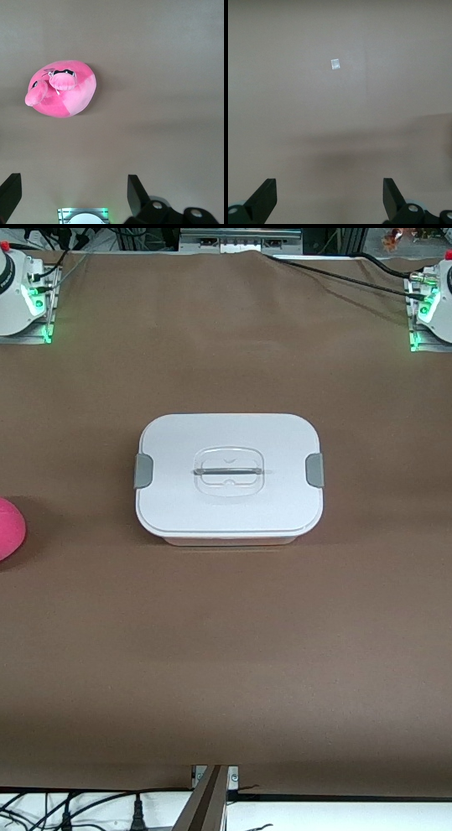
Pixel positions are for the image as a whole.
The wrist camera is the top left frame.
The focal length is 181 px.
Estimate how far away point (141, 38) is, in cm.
50.7
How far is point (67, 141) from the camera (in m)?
0.608
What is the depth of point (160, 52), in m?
0.516
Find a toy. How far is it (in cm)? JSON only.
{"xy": [64, 91], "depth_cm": 40.0}
